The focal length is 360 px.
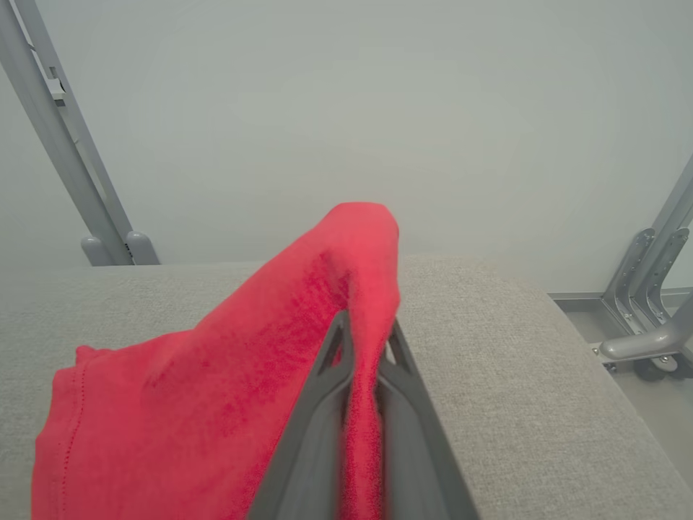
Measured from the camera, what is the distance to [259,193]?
2.026ft

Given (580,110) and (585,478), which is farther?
(580,110)

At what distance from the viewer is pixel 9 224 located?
24.78 inches

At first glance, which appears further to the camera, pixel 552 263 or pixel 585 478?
pixel 552 263

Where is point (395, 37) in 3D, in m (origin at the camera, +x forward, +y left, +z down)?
(0.487, -0.065, -0.293)

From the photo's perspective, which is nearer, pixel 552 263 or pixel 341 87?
pixel 341 87

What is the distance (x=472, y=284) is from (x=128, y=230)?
0.62m

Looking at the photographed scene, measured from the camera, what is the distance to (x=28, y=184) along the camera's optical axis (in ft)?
1.93

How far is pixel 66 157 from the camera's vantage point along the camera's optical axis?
1.876ft

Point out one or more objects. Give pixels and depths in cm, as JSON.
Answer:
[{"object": "angled castor-mounted leg", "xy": [692, 315], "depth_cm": 56.3}, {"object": "pale wall", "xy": [359, 108], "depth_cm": 53.8}]

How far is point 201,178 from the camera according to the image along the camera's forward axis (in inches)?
23.69

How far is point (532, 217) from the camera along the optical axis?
0.64m

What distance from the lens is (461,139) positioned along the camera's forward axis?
0.56 meters

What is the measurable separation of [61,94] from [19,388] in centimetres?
48.4

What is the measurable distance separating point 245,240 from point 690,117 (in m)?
0.76

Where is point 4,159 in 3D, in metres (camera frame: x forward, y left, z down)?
(0.565, 0.532, -0.157)

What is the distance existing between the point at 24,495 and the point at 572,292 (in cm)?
86.7

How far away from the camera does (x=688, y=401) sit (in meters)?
0.60
